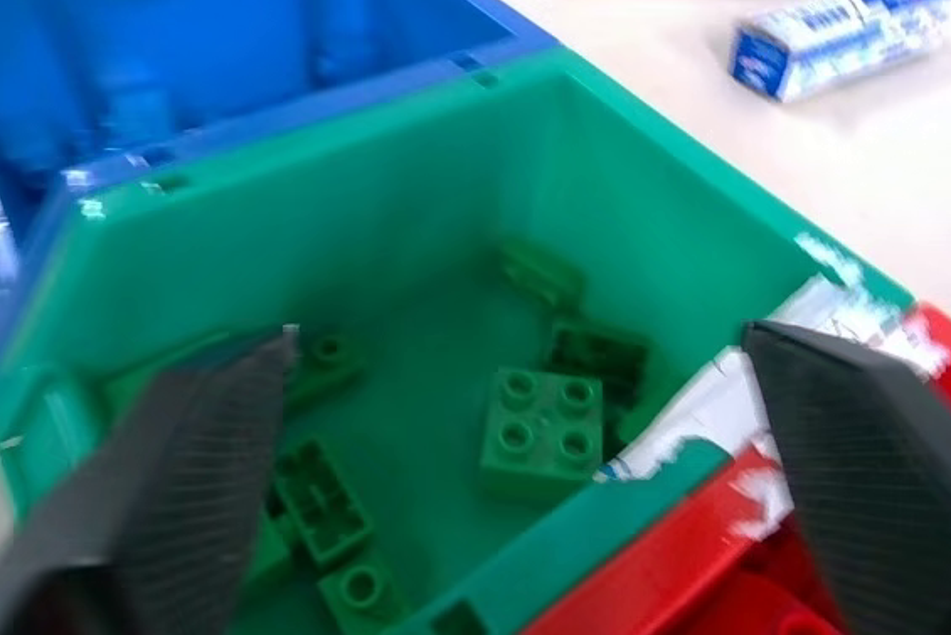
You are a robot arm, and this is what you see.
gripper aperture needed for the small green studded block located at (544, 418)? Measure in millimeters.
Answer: 31
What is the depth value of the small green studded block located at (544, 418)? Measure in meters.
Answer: 0.179
